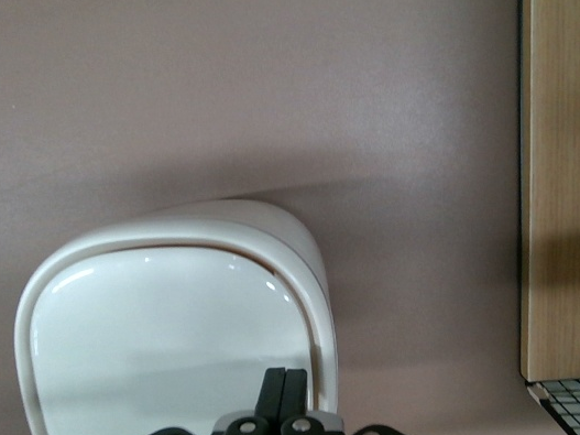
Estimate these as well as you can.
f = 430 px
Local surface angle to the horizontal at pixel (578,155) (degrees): 1
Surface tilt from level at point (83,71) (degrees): 0
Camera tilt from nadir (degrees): 10
